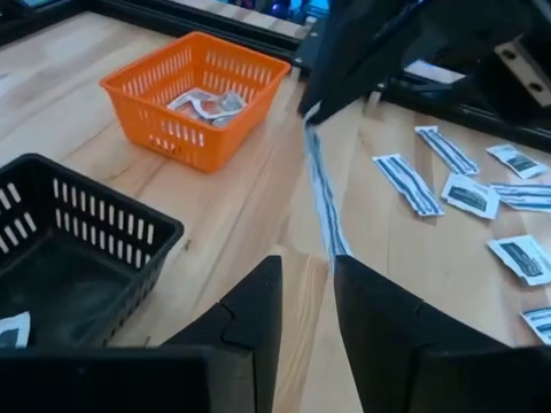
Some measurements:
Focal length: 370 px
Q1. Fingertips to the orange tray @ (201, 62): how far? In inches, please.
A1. 14.5 inches

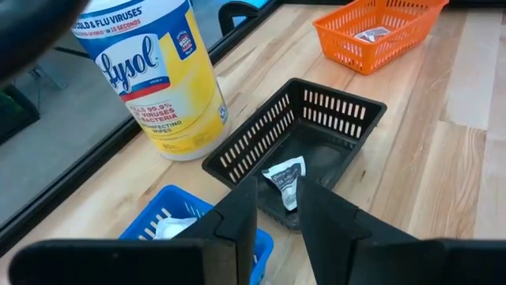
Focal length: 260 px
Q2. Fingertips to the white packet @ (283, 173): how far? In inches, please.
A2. 6.7 inches

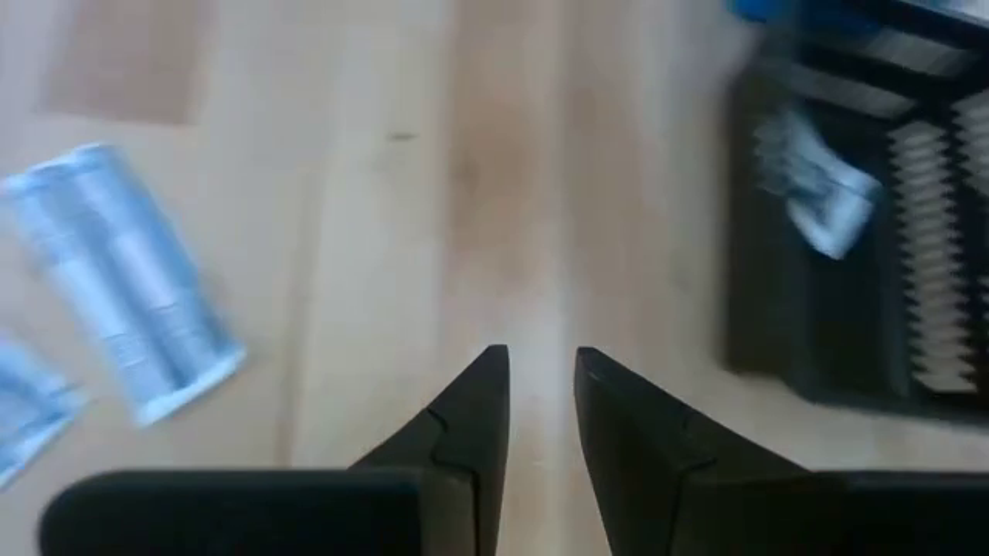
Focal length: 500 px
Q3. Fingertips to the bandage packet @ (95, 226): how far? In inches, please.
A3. 5.9 inches

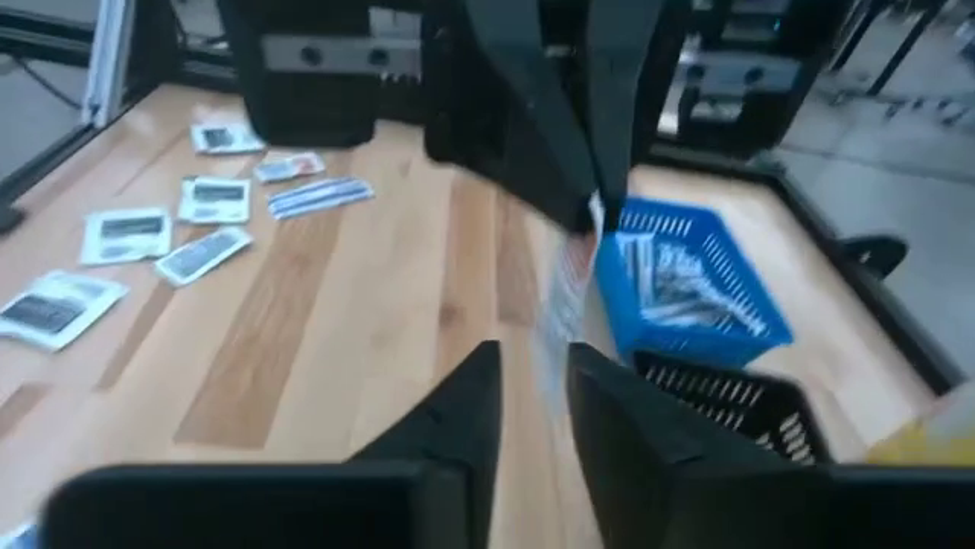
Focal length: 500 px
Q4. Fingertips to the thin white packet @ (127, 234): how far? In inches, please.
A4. 14.7 inches

